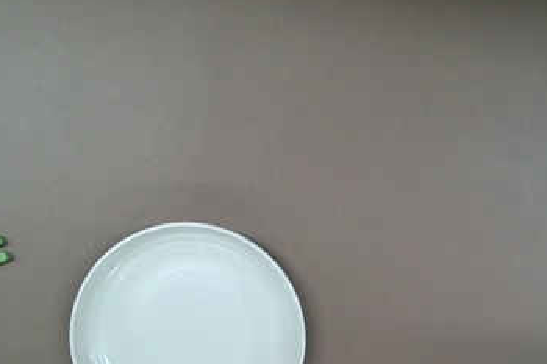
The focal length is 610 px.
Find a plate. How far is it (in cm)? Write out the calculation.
Position in the image: (186, 325)
Edge pixels: (71, 338), (305, 338)
Span in pixels = 305 − 71 = 234 px
Actual span ≈ 19.8 cm
Depth = focal length × actual span / span in pixels = 610 × 19.8 / 234 = 51.6 cm
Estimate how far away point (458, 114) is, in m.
0.518
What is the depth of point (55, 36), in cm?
50.8
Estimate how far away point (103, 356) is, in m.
0.526
